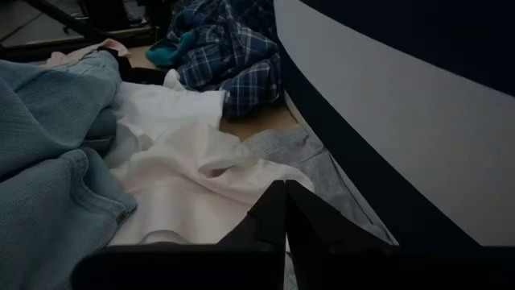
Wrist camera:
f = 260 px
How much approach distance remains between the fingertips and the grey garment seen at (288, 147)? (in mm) 179
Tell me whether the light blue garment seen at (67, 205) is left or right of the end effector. left
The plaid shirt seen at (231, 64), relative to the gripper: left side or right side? left
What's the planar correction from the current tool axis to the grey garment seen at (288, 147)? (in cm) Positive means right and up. [+2.2, -5.0]
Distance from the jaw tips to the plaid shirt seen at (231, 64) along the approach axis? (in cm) 29.5
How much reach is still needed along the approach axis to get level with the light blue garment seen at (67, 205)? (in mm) 69
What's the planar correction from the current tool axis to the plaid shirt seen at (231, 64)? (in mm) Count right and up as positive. [-50, +33]
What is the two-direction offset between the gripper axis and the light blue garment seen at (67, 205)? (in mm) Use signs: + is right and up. [-154, -54]
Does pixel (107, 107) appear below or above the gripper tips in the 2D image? above
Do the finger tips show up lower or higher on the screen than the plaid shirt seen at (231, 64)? lower
